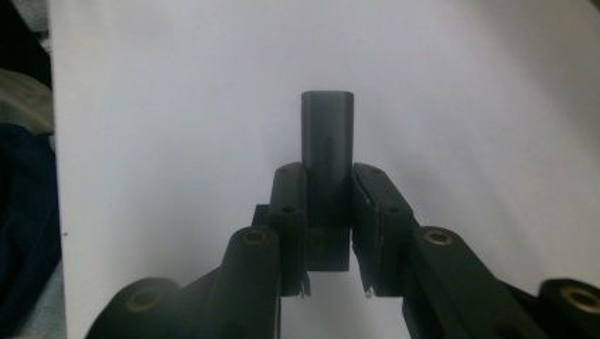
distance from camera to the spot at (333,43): 195 mm
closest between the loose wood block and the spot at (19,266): Not found
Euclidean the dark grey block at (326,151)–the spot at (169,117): 126 mm
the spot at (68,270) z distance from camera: 157 mm
